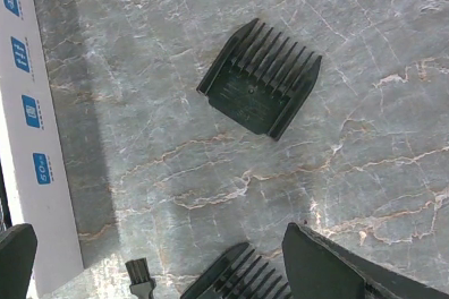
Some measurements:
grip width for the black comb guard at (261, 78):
4.9 cm
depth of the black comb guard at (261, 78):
22.2 cm
